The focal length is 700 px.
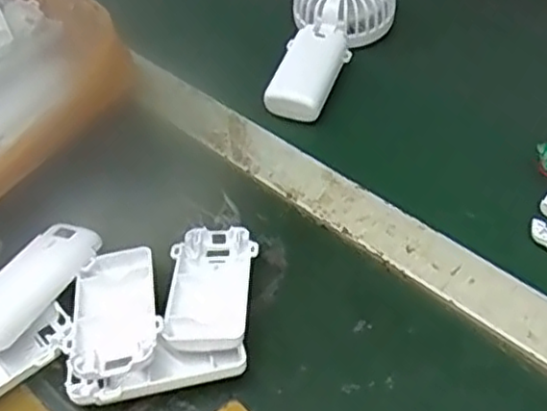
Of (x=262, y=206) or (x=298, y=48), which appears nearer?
(x=262, y=206)

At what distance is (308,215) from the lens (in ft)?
1.543

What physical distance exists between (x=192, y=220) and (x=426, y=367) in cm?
17.2

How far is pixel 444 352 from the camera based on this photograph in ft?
1.319

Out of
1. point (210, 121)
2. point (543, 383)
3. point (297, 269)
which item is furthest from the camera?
point (210, 121)

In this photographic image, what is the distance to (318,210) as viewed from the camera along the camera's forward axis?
46.9cm

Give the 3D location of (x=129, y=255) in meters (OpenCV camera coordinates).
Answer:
(-0.090, 0.031, 0.438)

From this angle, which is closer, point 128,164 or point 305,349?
point 305,349

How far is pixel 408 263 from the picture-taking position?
0.438 metres

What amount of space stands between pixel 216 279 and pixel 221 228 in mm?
41

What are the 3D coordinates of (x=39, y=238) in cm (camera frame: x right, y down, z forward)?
(-14.5, 2.0, 44.0)

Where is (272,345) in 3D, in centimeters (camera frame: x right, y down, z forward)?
(0.0, 8.1, 40.7)

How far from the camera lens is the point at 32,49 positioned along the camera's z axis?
539 millimetres

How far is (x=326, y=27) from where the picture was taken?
56.6 centimetres

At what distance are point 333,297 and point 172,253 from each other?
0.337ft

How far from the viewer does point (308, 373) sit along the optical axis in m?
0.396

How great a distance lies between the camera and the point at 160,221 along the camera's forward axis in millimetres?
449

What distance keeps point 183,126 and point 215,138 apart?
0.083 feet

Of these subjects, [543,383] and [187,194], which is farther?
[187,194]

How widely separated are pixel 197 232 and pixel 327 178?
0.099m

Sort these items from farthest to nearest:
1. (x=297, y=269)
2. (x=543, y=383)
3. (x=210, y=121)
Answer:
(x=210, y=121)
(x=297, y=269)
(x=543, y=383)

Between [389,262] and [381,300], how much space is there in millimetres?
28

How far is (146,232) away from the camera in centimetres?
44.6
